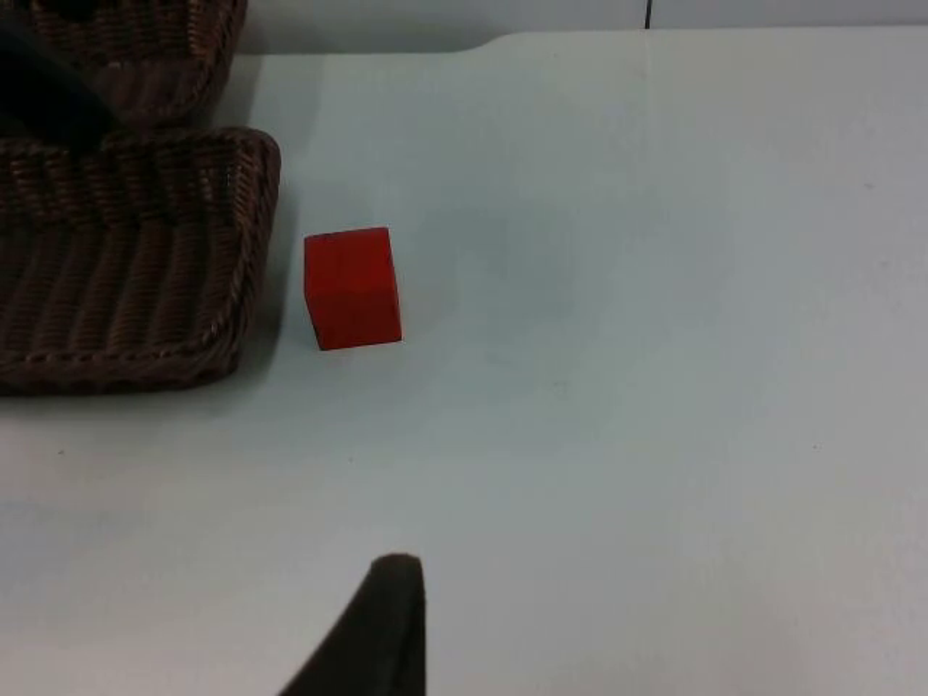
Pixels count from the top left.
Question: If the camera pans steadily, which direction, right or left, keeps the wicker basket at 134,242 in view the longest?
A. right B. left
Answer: B

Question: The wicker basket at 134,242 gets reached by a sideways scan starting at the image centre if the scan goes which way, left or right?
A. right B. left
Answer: B

